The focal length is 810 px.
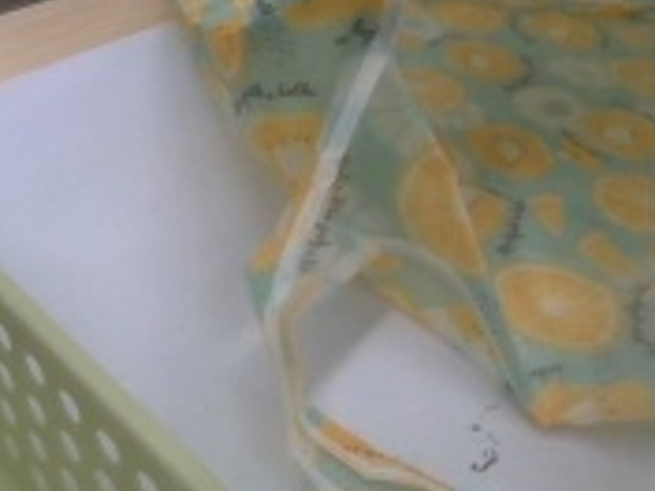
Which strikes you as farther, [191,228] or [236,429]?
[191,228]

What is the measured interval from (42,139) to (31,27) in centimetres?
15.6

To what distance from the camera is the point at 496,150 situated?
402mm

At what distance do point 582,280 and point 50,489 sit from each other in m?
0.23

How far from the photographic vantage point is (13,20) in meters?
0.51

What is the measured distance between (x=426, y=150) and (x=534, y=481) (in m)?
0.12

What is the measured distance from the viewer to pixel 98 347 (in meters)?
0.30

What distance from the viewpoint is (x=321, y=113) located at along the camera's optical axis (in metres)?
0.27

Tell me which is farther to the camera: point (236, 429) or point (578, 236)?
point (578, 236)

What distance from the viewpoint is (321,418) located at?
283mm

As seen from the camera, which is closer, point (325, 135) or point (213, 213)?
point (325, 135)

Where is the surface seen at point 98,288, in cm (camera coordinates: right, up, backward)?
(-9.2, -1.7, -31.9)

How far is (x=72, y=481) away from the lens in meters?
0.22

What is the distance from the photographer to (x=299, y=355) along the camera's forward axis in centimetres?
31.0

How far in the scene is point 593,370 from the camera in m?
0.31

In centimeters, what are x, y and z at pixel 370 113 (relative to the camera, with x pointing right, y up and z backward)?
(1.3, 4.4, -26.8)

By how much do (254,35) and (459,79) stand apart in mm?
178
